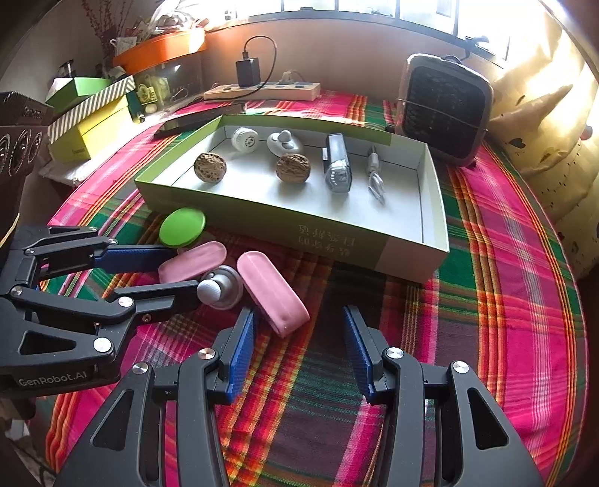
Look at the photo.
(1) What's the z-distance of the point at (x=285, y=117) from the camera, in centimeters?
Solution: It's about 22.1 centimeters away.
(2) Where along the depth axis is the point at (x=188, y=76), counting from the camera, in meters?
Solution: Depth: 0.451 meters.
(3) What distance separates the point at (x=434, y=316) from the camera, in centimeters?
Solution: Depth: 12.2 centimeters.
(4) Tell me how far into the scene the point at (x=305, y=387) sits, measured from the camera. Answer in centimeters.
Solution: Roughly 10.2 centimeters from the viewpoint.
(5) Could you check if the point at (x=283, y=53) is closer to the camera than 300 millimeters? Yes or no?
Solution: no
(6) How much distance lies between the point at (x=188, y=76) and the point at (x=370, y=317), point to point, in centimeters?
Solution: roughly 71.0 centimeters
